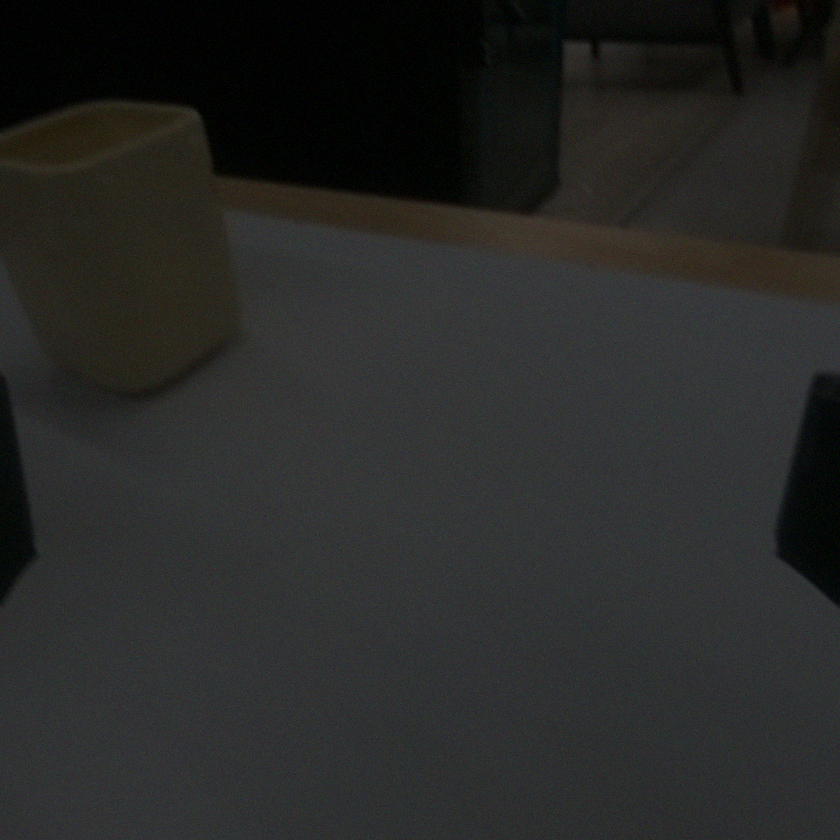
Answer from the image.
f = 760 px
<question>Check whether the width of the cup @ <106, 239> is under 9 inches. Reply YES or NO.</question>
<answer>YES.</answer>
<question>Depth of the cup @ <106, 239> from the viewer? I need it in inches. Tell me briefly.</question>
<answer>Depth: 12.0 inches.</answer>
